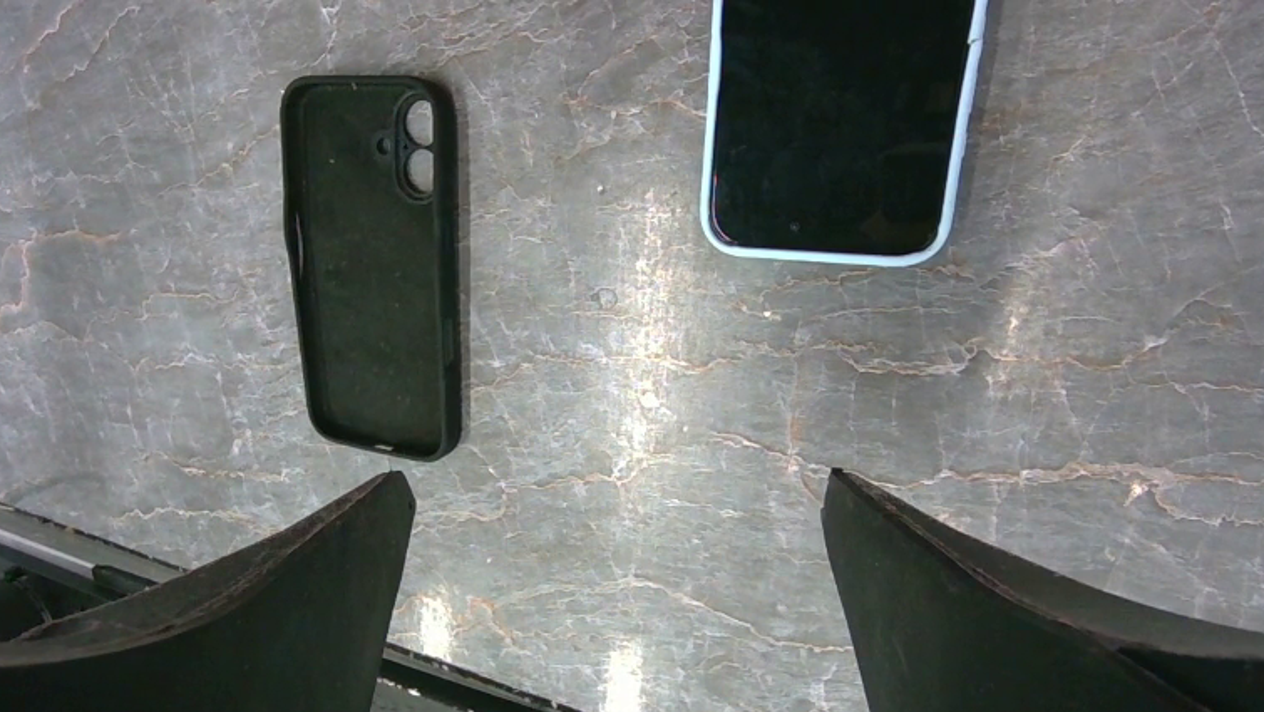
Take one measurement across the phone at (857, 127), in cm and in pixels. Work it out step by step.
Physical size: about 7.4 cm
Edge pixels: (709, 117), (965, 135)
Size in pixels = sqrt((965 - 709)^2 + (135 - 117)^2) = 257 px
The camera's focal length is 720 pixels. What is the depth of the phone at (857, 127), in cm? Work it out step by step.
Depth = focal length * physical size / size in pixels = 720 * 7.4 / 257 = 20.7 cm
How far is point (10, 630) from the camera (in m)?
0.426
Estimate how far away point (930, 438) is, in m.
0.237
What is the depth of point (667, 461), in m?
0.275
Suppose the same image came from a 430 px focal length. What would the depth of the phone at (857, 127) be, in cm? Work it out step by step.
Depth = focal length * physical size / size in pixels = 430 * 7.4 / 257 = 12.4 cm
